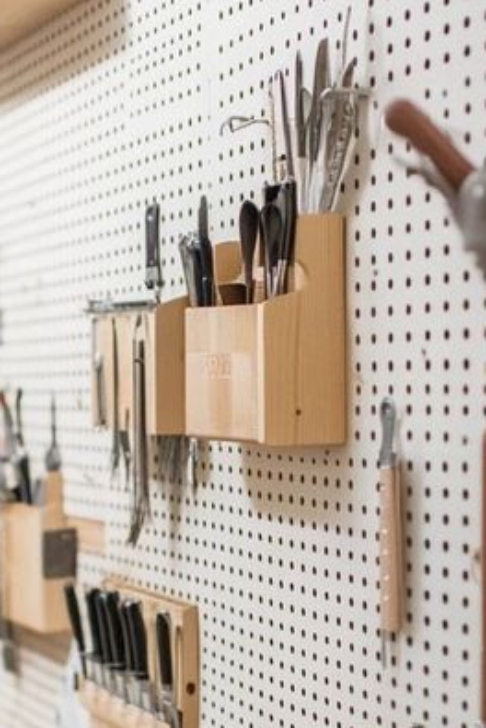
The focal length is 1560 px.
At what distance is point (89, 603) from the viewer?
2.16 m

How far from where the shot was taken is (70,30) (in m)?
2.36

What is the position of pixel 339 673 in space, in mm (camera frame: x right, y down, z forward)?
(100, 320, 1596)

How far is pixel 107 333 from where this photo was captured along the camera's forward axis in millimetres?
2108

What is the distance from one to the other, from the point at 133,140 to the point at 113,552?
0.58m

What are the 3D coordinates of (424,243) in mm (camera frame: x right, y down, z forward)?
(170, -113, 1465)

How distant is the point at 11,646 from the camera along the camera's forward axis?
263 centimetres

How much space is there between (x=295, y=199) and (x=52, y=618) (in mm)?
1016

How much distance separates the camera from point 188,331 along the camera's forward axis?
1.77 m

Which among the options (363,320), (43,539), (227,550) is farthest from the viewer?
(43,539)

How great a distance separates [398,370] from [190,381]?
13.3 inches

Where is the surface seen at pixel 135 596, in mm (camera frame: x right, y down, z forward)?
(-143, 310, 2060)

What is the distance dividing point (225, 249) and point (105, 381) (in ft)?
1.26

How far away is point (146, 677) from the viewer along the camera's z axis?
2022 millimetres

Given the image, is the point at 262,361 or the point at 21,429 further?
the point at 21,429

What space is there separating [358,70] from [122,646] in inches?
35.0

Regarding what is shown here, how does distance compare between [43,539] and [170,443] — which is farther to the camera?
[43,539]

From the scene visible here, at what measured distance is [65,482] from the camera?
7.83 ft

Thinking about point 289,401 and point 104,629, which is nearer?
point 289,401

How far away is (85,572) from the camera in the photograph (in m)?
2.32

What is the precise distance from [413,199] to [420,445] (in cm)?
23

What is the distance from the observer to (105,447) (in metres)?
2.24

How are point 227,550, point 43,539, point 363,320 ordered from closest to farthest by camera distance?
point 363,320
point 227,550
point 43,539
